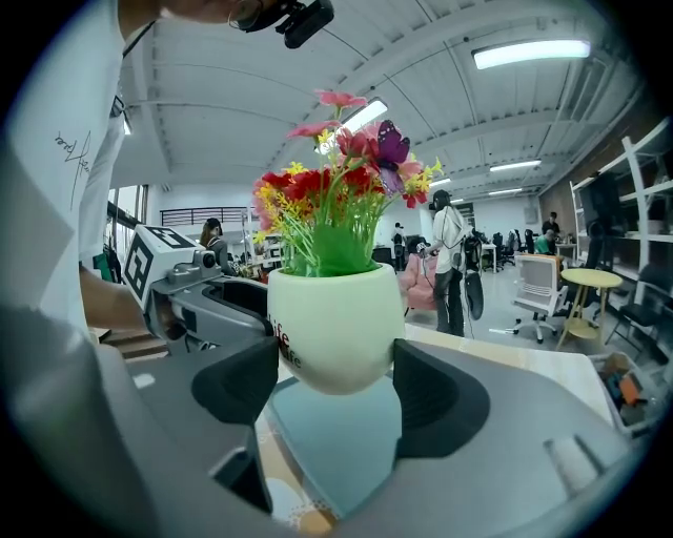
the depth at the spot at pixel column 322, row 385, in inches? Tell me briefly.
From the lens, the spot at pixel column 322, row 385 is about 3.2 inches away.
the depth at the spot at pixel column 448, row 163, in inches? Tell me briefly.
From the lens, the spot at pixel column 448, row 163 is about 111.8 inches away.
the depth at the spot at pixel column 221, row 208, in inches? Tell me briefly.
From the lens, the spot at pixel column 221, row 208 is about 216.1 inches away.
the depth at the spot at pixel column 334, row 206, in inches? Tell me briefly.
From the lens, the spot at pixel column 334, row 206 is about 3.5 inches away.
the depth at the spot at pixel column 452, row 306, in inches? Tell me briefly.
From the lens, the spot at pixel column 452, row 306 is about 52.4 inches away.
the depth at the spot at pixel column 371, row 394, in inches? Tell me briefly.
From the lens, the spot at pixel column 371, row 394 is about 9.2 inches away.
